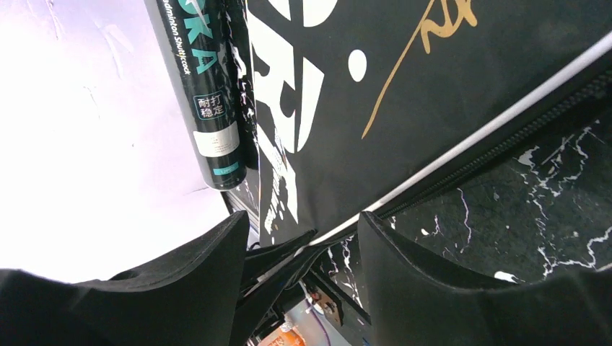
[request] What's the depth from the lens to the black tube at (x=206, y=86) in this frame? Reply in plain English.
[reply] Somewhere near 33.4 centimeters.
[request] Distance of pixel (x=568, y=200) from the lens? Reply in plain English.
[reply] It's 13.5 centimeters away.
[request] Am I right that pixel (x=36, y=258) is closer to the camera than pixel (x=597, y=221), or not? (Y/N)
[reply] N
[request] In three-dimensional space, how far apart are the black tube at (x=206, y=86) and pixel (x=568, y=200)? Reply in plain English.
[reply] Best guess: 31.7 centimeters.
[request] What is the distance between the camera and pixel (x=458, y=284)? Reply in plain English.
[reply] The depth is 6.3 centimeters.
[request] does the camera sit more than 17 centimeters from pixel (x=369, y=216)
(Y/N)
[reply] N
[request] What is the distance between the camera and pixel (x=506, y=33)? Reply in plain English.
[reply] Around 11.0 centimeters.
